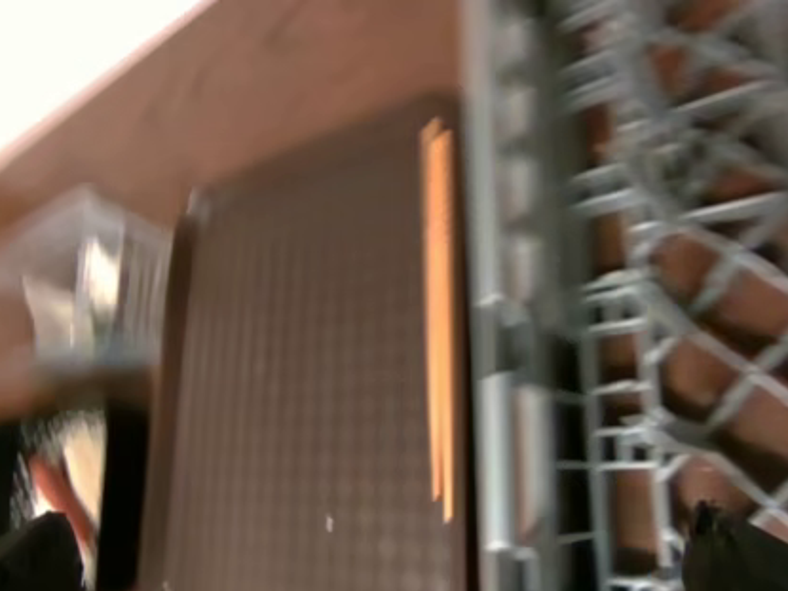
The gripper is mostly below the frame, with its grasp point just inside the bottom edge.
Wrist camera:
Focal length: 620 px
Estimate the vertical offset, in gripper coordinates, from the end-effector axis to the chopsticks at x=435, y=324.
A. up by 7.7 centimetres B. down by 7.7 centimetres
B

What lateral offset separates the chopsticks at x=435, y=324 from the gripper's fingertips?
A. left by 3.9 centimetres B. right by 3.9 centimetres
B

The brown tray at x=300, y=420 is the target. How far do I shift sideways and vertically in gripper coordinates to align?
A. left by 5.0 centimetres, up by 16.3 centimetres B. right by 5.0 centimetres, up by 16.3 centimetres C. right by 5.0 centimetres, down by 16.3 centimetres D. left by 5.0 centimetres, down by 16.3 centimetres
D

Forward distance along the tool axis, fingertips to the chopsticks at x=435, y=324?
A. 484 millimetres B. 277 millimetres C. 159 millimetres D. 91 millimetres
B

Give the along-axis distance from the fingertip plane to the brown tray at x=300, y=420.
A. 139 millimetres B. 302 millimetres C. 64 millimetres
B

